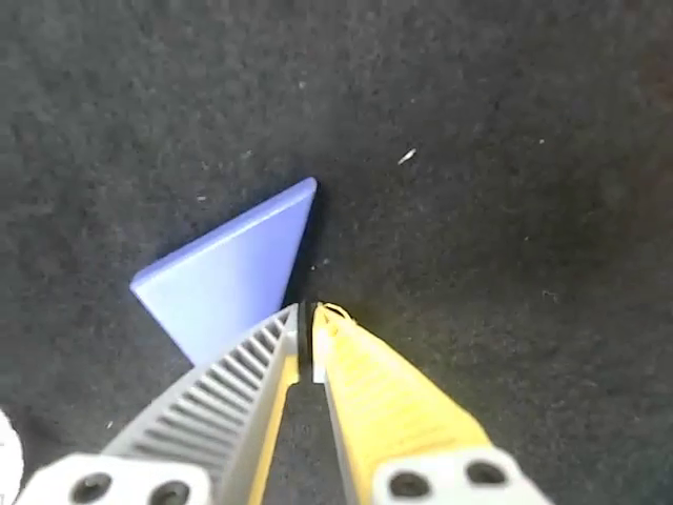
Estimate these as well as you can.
Length of the straight line joining the point at (293, 177) and the pale blue triangle at (226, 276) (mm)? Answer: approximately 28 mm
Camera distance of the pale blue triangle at (226, 276) (mm)? Answer: approximately 113 mm
Need depth of the point at (620, 172) from the camera. Give it in mm. Answer: approximately 107 mm
The point at (293, 177) is how far from the camera (mm)? Answer: approximately 108 mm
Distance between the point at (27, 275) and the point at (72, 98) please
Give it in mm. Answer: approximately 47 mm
Give the 3D distance separating the point at (106, 222) and the point at (510, 223). Give it in mm. Answer: approximately 95 mm
The point at (72, 98) closer than 300 mm to the lens? Return a boolean. Answer: true
